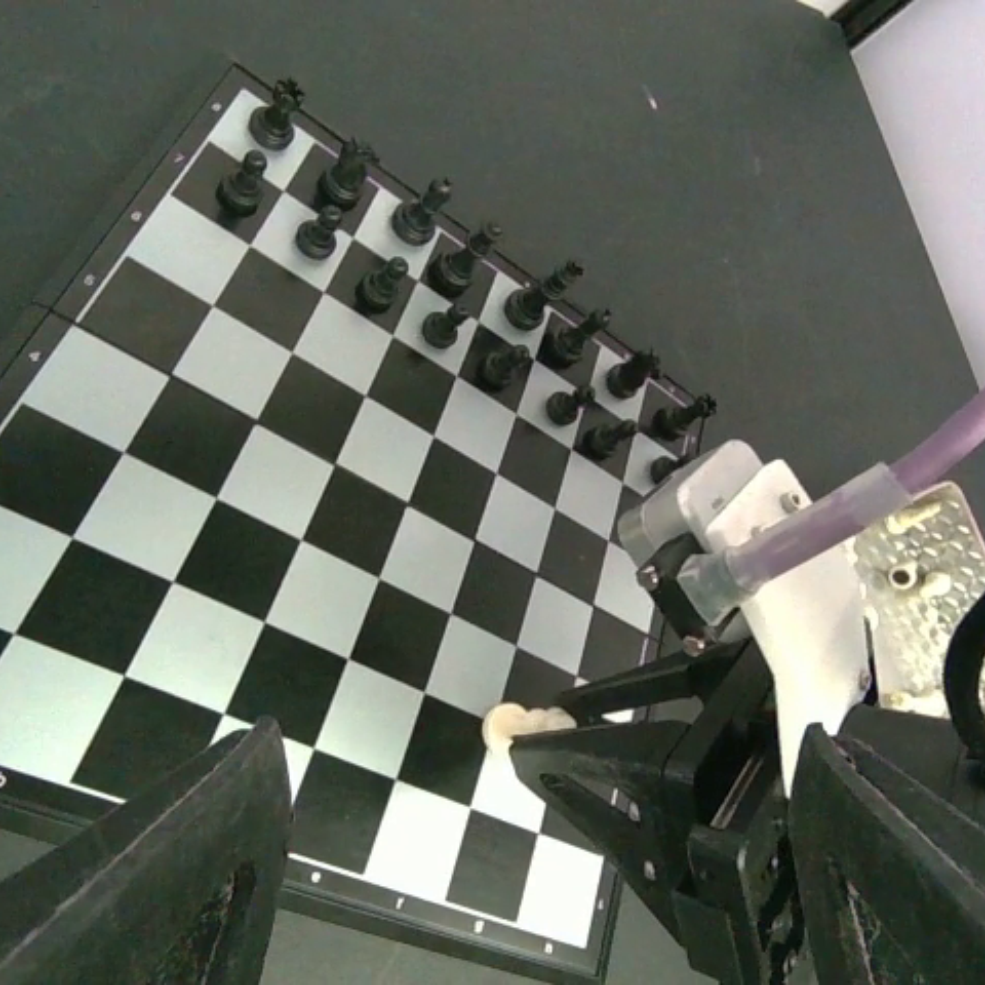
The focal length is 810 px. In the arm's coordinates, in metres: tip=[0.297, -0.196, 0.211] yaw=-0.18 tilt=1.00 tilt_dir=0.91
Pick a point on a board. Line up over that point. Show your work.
Board: at (228, 503)
Going straight down, the gripper lands at: (184, 804)
Gap right in the image ≈ -0.002 m
Gap up in the image ≈ 0.095 m
Image right, in the arm's axes = (cos(yaw), sin(yaw)) = (cos(-0.18), sin(-0.18)) = (0.984, -0.179)
Image up, in the arm's axes = (-sin(yaw), cos(yaw)) = (0.179, 0.984)
Move = gap right · image right + gap up · image up = -0.002 · (0.984, -0.179) + 0.095 · (0.179, 0.984) = (0.015, 0.094) m
Target = tip + move = (0.297, -0.196) + (0.015, 0.094) = (0.312, -0.102) m
Length of the move = √(0.015² + 0.094²) = 0.095 m
Lined up already (within 0.02 m)? 0.095 ≥ 0.02, so no
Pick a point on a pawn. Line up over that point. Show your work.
Pawn: at (241, 185)
Going straight down, the gripper lands at: (184, 804)
Gap right in the image ≈ -0.019 m, ignoring height (the point only appears right of the landing spot because of the viewpoint)
Gap up in the image ≈ 0.215 m
Image right, in the arm's axes = (cos(yaw), sin(yaw)) = (cos(-0.18), sin(-0.18)) = (0.984, -0.179)
Image up, in the arm's axes = (-sin(yaw), cos(yaw)) = (0.179, 0.984)
Move = gap right · image right + gap up · image up = -0.019 · (0.984, -0.179) + 0.215 · (0.179, 0.984) = (0.020, 0.215) m
Target = tip + move = (0.297, -0.196) + (0.020, 0.215) = (0.317, 0.019) m
Length of the move = √(0.020² + 0.215²) = 0.216 m
Lined up already (within 0.02 m)? 0.216 ≥ 0.02, so no
